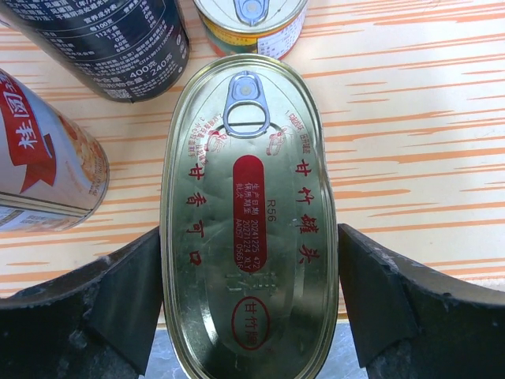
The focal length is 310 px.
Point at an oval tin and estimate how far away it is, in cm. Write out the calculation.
Pixel: (249, 223)
Edge pixels: (161, 219), (334, 215)
Span in pixels = √((334 - 161)² + (219 - 215)²) = 173 px
Real span ≈ 7.3 cm
Distance = focal length · real span / span in pixels = 310 · 7.3 / 173 = 13.1 cm
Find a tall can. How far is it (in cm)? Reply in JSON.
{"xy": [125, 47], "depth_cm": 13.4}
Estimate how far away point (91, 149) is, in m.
0.160
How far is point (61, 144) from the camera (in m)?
0.131
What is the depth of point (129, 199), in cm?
17.5
